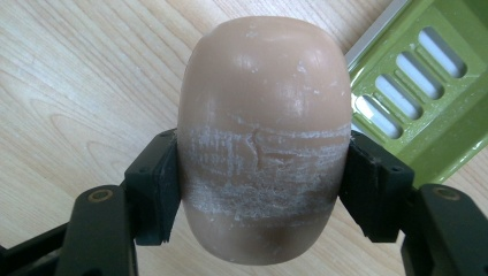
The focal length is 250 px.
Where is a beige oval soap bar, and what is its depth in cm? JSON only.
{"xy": [265, 117], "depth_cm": 6.8}
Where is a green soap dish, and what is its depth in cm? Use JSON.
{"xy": [417, 58], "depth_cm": 15.6}
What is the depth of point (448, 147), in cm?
15.7
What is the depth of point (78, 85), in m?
0.167
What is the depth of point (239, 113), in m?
0.068
